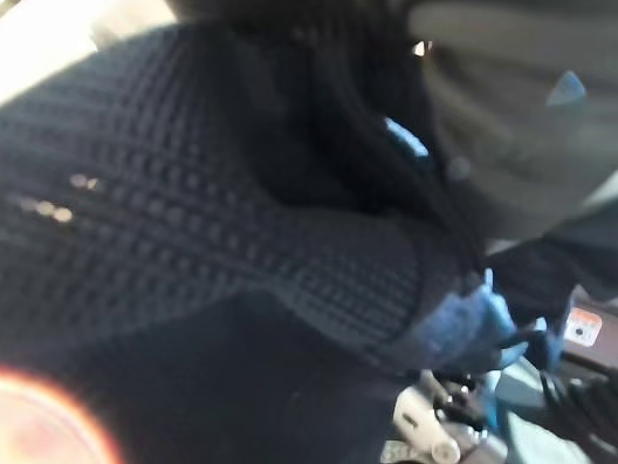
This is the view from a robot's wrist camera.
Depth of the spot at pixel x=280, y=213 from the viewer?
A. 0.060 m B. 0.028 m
A
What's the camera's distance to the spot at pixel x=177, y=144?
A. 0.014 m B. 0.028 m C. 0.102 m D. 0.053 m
D
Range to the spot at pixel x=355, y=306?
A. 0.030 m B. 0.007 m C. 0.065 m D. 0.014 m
C
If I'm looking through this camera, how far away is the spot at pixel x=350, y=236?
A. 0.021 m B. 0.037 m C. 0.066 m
C
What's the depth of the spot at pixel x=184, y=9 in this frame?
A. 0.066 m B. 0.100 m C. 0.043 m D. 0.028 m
A
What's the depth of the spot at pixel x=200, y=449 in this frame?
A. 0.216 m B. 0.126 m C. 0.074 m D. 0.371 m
C
